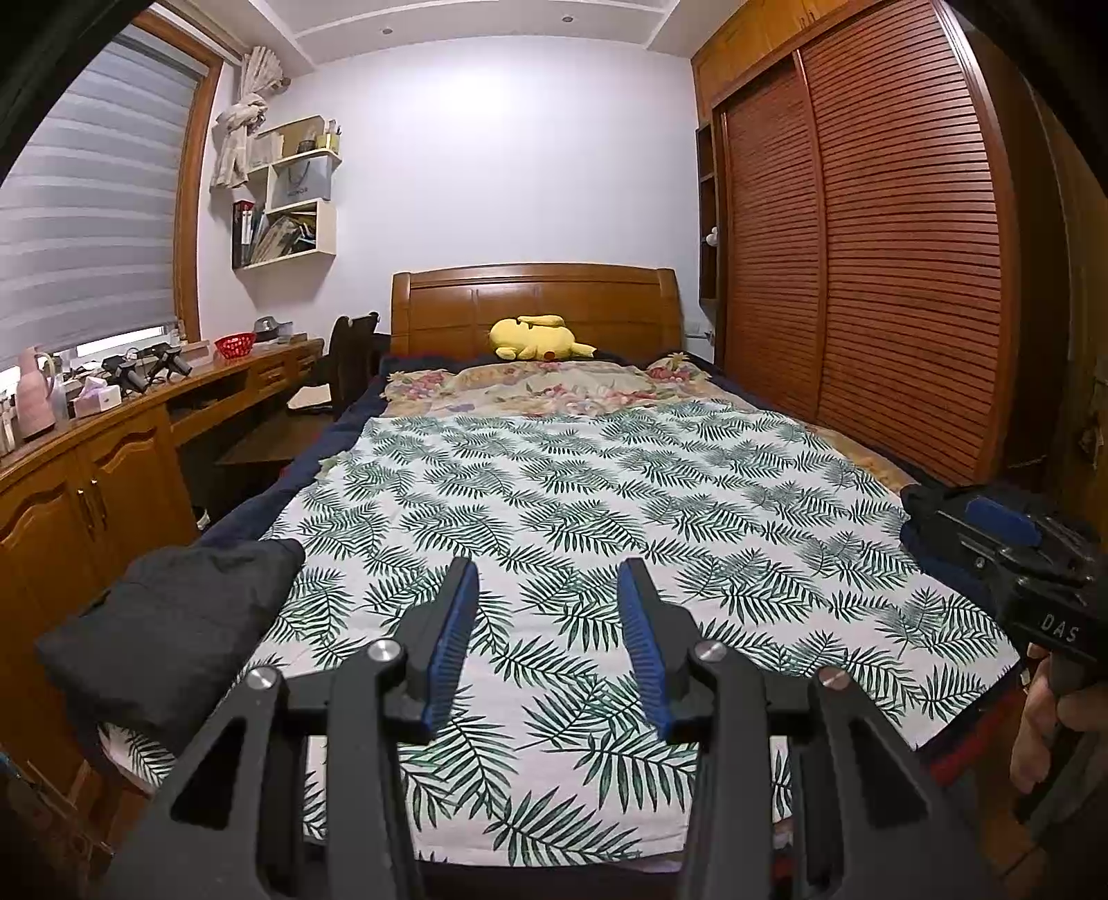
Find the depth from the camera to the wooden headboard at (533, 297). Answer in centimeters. 203.2
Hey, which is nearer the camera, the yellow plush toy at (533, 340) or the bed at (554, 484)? bed
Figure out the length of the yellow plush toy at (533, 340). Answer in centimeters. 40.6
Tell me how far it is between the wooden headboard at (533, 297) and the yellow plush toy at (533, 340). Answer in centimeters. 32.1
